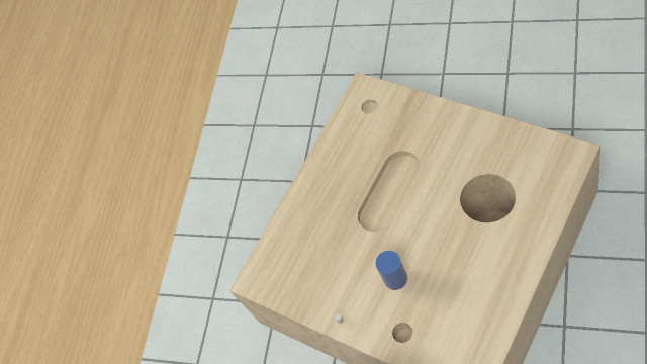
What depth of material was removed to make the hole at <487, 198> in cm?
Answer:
6 cm
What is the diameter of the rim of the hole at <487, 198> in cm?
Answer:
4 cm
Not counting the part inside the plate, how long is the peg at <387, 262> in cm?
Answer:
3 cm
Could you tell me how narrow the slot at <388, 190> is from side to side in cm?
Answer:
3 cm
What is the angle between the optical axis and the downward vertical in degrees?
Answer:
32 deg
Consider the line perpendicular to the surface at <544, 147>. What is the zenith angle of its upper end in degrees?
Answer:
0 deg
